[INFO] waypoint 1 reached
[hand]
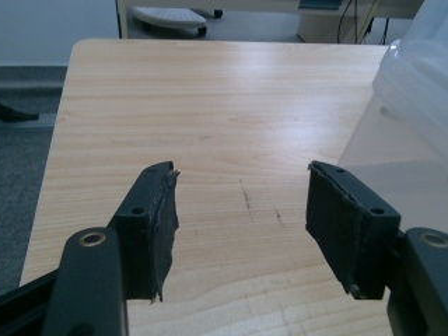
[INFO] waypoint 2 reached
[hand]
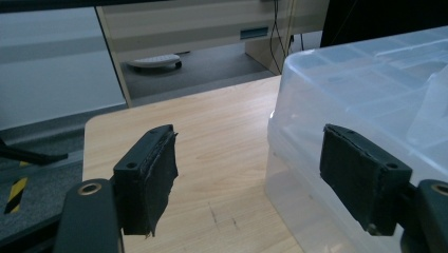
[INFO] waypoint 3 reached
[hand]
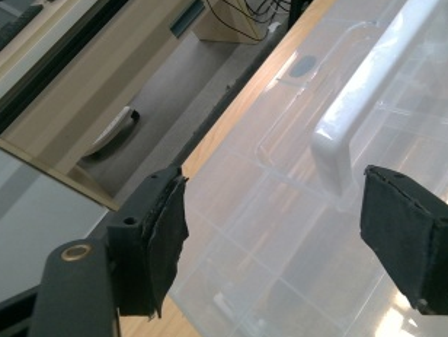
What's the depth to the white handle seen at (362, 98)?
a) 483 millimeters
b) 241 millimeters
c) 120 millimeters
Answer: c
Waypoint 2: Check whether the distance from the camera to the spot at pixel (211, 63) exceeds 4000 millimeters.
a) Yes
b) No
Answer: b
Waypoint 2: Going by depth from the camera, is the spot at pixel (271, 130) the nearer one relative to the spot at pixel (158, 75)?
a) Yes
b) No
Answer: a
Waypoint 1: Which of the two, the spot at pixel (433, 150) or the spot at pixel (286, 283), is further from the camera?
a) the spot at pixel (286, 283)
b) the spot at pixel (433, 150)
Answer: a
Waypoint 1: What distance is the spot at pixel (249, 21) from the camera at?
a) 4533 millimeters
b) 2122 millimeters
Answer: b
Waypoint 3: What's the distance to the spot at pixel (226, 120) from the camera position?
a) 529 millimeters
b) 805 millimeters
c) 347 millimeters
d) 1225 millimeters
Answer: a
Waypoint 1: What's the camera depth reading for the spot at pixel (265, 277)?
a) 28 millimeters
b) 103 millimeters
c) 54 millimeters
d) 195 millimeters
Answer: d
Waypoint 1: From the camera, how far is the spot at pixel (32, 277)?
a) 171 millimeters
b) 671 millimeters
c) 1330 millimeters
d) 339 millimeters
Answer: a
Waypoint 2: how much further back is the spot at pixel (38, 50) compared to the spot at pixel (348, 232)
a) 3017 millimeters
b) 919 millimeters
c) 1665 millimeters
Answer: b
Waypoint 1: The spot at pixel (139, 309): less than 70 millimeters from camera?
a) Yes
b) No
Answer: b
